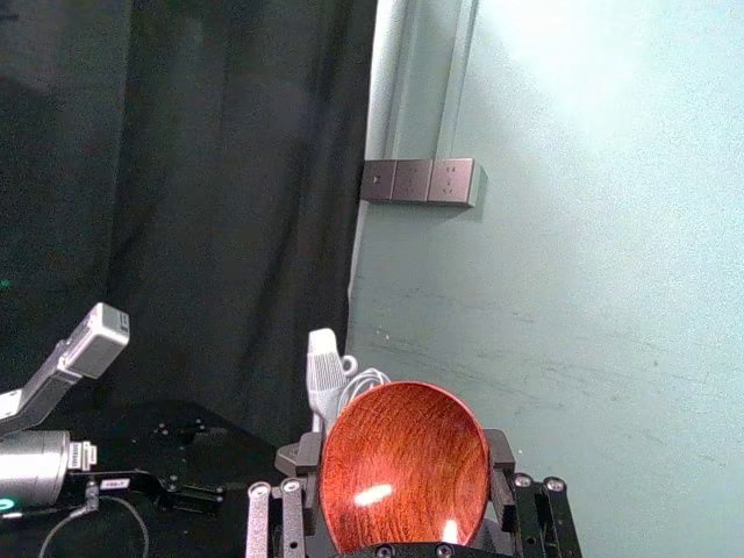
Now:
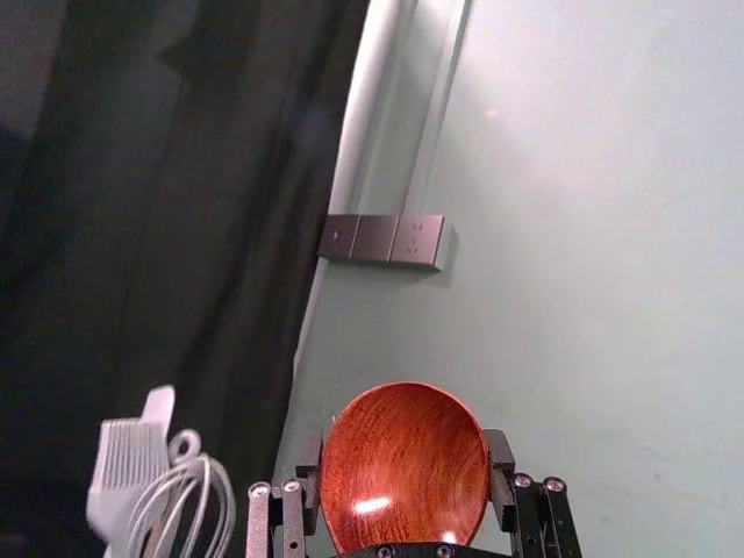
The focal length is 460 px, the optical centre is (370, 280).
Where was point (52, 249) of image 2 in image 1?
[148, 217]
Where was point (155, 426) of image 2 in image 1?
[334, 354]
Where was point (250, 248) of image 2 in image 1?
[302, 197]
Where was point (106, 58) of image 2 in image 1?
[167, 41]
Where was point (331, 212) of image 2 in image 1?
[368, 158]
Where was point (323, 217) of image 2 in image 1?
[362, 163]
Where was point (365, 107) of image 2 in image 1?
[391, 52]
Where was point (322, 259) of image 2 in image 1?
[364, 202]
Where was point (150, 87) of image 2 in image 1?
[205, 62]
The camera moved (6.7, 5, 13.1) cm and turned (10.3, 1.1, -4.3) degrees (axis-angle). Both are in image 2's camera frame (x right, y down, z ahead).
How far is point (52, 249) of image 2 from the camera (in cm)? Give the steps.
In image 1: (148, 217)
Lens distortion: small
Without the rotation = (148, 217) rotated by (-10.3, -1.1, 4.3) degrees = (142, 283)
Disparity in x = 142 - 52 = 90 px
Pixels from centre = 142 - 370 = -228 px
Depth = (focal length × move right - pixels from centre × move ahead) / disparity = (460 × 6.7 - (-228) × 13.1) / 90 = (3082 - (-2986.8)) / 90 = 6068.8 / 90 = 67.4 cm
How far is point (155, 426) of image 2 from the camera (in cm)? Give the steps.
In image 1: (334, 354)
Lens distortion: small
Without the rotation = (334, 354) rotated by (-10.3, -1.1, 4.3) degrees = (314, 439)
Disparity in x = 314 - 155 = 159 px
Pixels from centre = 314 - 370 = -56 px
Depth = (focal length × move right - pixels from centre × move ahead) / disparity = (460 × 6.7 - (-56) × 13.1) / 159 = (3082 - (-733.6)) / 159 = 3815.6 / 159 = 24.0 cm
